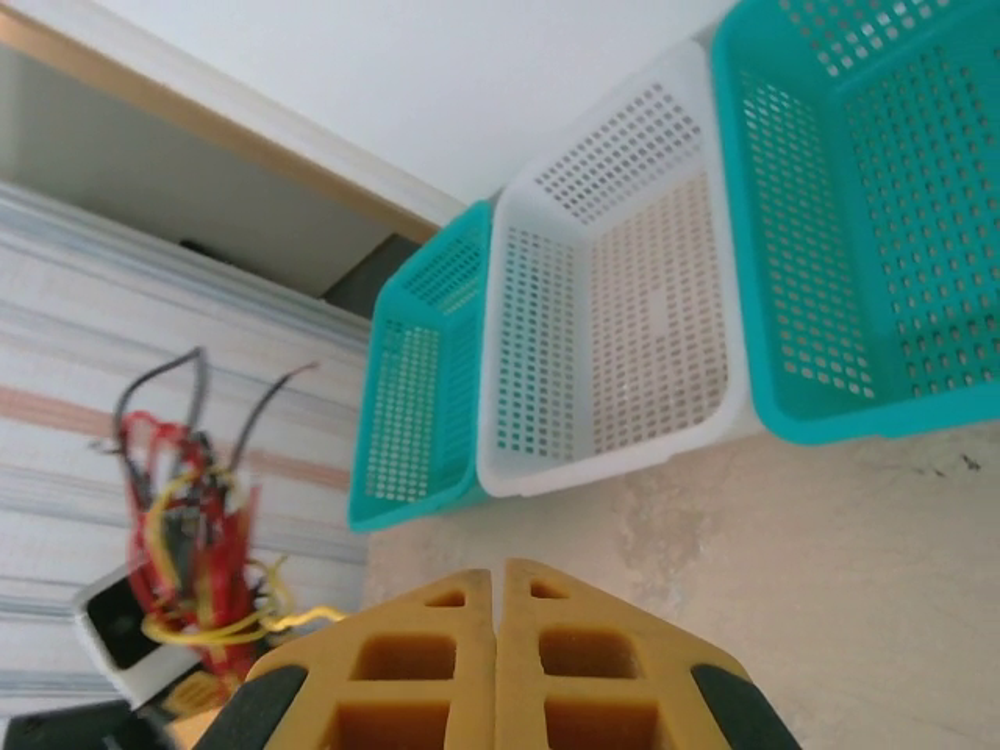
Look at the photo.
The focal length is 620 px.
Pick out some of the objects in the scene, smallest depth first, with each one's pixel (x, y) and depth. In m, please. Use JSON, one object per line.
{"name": "teal plastic basket", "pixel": [861, 138], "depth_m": 0.457}
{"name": "white plastic basket", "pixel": [613, 330], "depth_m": 0.607}
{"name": "teal plastic basket", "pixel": [416, 452], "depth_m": 0.800}

